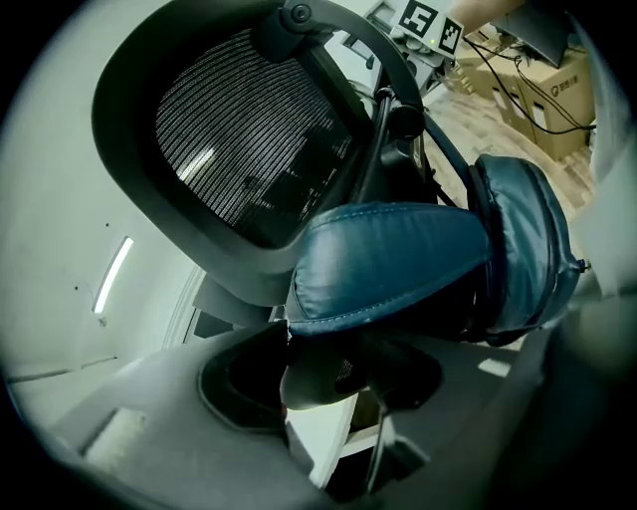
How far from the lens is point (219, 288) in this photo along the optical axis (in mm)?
520

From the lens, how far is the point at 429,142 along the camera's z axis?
1.329 metres
